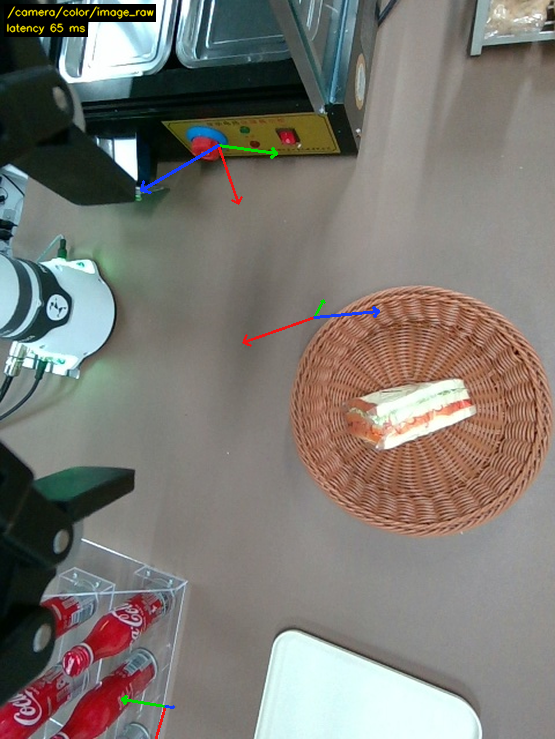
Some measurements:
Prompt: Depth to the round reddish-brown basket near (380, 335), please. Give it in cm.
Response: 58.8

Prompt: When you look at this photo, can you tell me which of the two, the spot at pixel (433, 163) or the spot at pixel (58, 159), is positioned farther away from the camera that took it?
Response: spot at pixel (433, 163)

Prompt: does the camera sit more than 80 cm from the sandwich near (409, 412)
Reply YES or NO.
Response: NO

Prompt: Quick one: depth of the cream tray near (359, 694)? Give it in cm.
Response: 57.6

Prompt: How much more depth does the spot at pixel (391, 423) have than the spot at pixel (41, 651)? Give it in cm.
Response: 37.3

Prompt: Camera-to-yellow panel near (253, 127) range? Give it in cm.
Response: 58.2

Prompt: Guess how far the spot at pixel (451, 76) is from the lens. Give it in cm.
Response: 58.7

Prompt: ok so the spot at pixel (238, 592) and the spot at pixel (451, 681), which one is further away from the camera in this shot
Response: spot at pixel (238, 592)

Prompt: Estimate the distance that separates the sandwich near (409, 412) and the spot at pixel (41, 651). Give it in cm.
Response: 43.4

